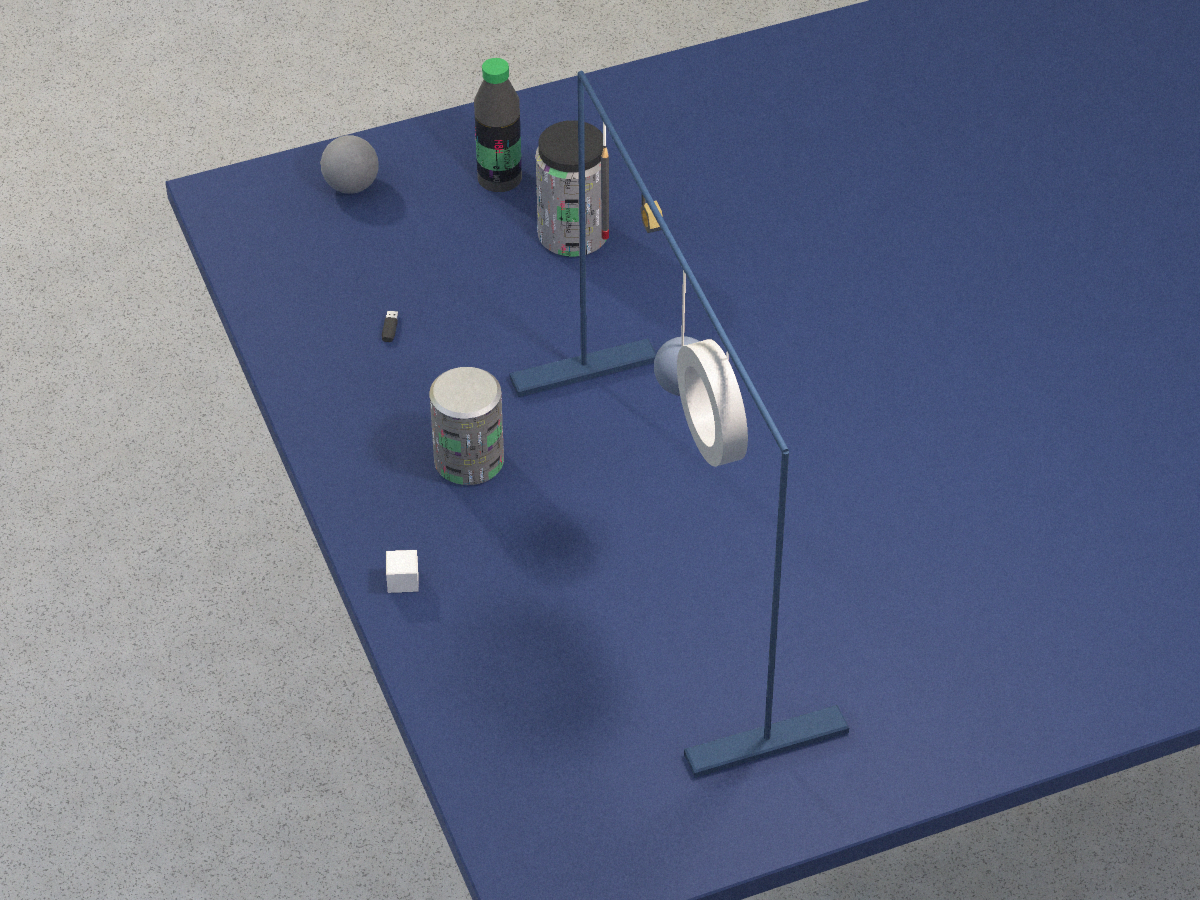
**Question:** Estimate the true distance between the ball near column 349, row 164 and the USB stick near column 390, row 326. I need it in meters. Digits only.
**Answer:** 0.2

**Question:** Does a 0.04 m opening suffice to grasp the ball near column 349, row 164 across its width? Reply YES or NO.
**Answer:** NO

